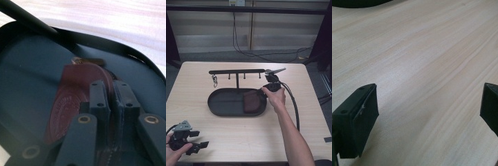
Q1. How far away from the viewer does the dark red-brown wallet at pixel (x=71, y=96) sit in m? Reply in plain English.
A1. Close to 0.145 m.

Q2. Tell me the distance from the camera to the spot at pixel (x=158, y=80). Measure in m. Reply in plain English.
A2. The depth is 0.144 m.

Q3. Is the spot at pixel (x=33, y=85) out past 0.1 m from the camera? Answer yes or no.
A3. Yes

Q4. The dark red-brown wallet at pixel (x=71, y=96) to the spot at pixel (x=33, y=85), how far in m? Reply in plain English.
A4. Just about 0.105 m.

